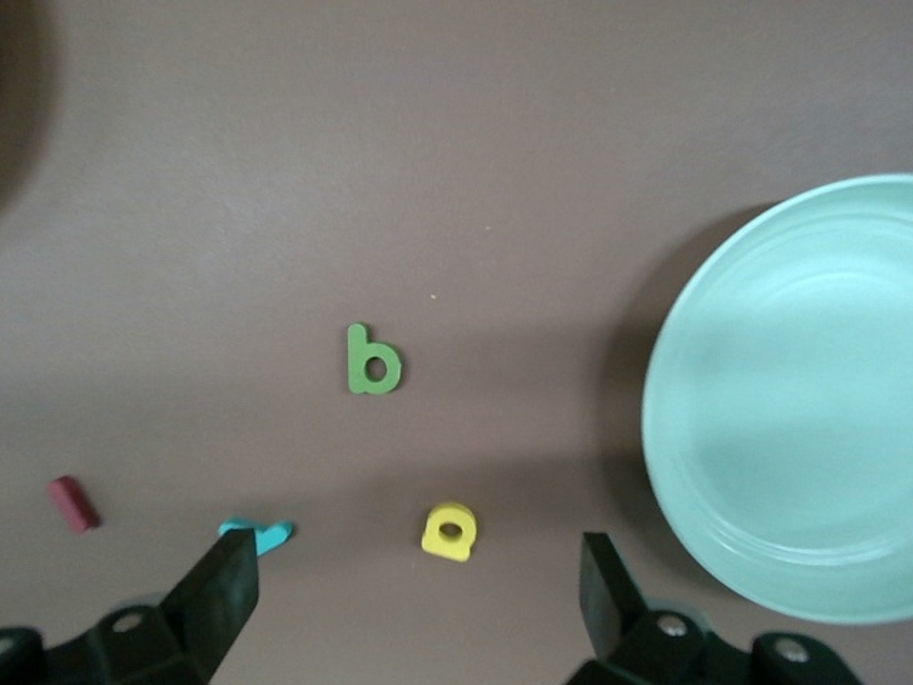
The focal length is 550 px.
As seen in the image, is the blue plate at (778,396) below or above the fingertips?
above
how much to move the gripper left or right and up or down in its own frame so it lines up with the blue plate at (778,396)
right 6.3 in and up 1.0 in
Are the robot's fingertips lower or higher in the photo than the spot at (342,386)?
lower
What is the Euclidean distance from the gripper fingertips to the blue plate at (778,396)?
about 7.4 in
